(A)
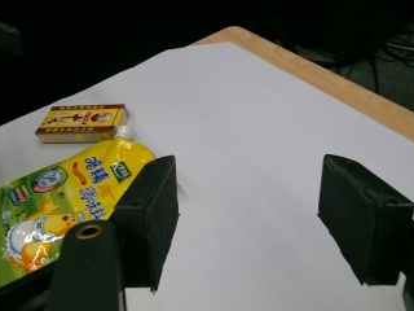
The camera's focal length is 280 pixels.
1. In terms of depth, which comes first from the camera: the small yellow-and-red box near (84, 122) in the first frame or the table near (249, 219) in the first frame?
the table
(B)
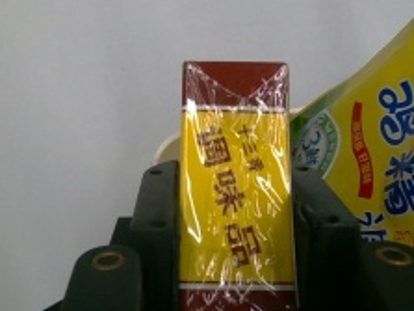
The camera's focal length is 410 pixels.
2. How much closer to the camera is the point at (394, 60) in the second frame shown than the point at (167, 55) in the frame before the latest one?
40.7 centimeters
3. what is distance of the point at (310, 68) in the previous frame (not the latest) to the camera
50.1 centimeters
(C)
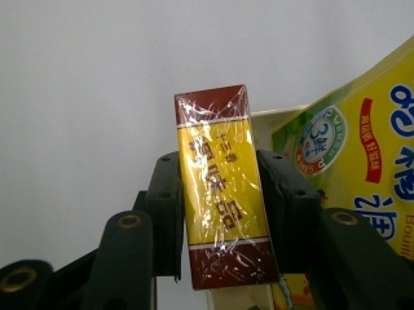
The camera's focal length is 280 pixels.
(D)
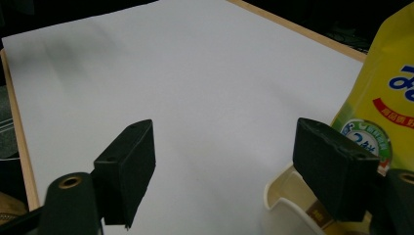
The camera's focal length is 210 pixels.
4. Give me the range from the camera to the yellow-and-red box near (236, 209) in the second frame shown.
8.9 centimeters
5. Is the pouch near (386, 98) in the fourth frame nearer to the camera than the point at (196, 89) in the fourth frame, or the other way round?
the pouch near (386, 98) in the fourth frame
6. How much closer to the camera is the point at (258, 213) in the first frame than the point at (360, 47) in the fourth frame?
142.5 centimeters
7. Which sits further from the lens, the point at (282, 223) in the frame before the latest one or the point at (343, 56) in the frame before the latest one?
the point at (343, 56) in the frame before the latest one
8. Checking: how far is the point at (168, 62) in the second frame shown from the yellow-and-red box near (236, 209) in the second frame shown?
21.0 centimeters
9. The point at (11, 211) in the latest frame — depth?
22.8 centimeters
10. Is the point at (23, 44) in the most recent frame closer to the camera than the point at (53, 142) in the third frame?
no
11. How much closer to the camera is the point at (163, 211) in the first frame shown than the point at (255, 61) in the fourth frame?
30.0 centimeters
